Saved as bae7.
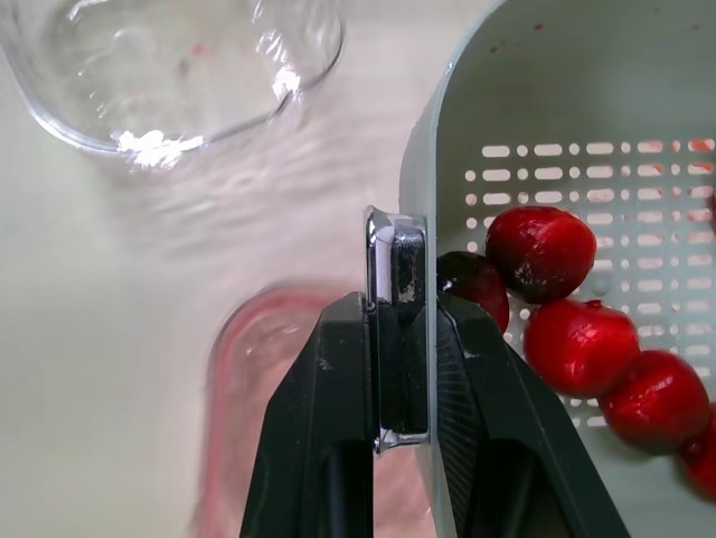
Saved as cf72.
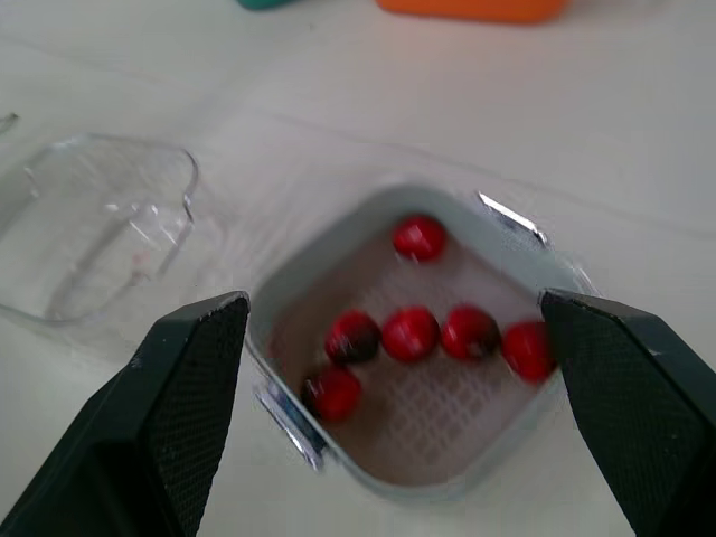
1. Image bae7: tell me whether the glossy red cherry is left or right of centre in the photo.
right
